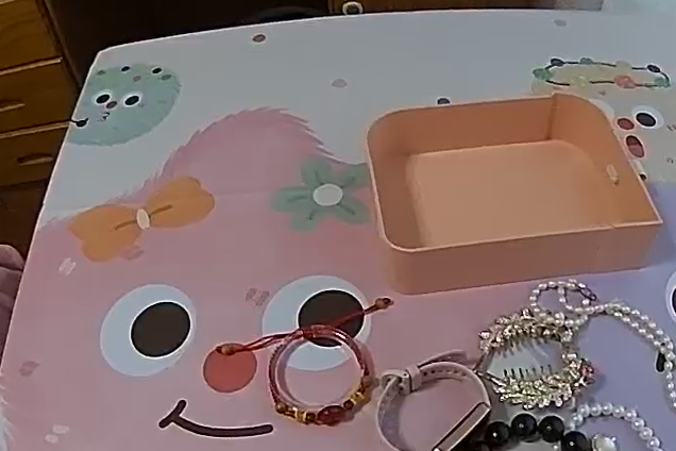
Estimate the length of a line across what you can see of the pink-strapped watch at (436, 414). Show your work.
True span ~ 6.8 cm
Edges: (377, 432), (489, 399)
Span in the image = sqrt((489 - 377)**2 + (432 - 399)**2) = 117 px
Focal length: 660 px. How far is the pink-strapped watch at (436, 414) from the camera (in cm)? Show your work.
Depth = focal length * true span / span in the image = 660 * 6.8 / 117 = 38.4 cm
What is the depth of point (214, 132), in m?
0.514
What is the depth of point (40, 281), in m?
0.445
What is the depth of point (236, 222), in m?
0.460
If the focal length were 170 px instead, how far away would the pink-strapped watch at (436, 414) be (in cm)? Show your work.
Depth = focal length * true span / span in the image = 170 * 6.8 / 117 = 9.9 cm
